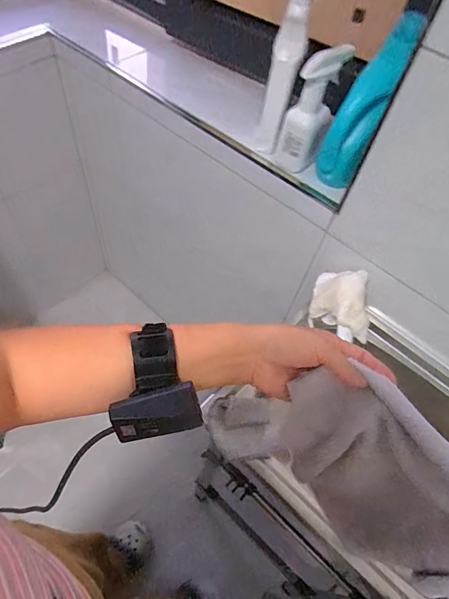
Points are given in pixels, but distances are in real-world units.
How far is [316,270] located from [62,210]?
2.984 ft

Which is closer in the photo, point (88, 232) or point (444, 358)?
point (444, 358)

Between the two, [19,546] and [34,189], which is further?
[34,189]

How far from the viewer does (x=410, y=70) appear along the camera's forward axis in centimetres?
49.9

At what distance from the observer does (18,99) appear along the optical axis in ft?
3.26

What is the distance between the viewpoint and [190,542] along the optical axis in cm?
109.9

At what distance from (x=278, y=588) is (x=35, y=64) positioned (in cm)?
148.6

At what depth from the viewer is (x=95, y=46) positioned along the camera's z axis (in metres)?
1.10

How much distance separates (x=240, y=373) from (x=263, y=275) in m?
0.76

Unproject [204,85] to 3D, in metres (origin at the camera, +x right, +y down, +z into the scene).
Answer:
(-0.055, -0.523, 0.996)

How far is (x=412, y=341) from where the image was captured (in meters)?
0.72

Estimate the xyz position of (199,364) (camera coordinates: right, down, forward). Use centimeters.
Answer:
(-2.3, 5.8, 33.5)

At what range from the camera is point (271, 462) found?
597mm

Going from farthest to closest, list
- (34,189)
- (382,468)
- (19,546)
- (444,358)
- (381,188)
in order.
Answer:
(34,189), (444,358), (381,188), (382,468), (19,546)

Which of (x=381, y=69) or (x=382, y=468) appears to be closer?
(x=382, y=468)

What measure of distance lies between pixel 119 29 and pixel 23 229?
65.4 centimetres

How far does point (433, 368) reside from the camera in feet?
2.33

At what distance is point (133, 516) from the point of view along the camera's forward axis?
112.8cm

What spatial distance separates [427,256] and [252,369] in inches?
18.64

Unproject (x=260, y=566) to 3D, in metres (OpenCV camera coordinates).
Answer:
(0.099, 0.751, 1.058)

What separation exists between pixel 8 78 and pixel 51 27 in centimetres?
19.2

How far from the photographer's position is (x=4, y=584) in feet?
0.65

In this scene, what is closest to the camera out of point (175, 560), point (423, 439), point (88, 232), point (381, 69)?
point (423, 439)
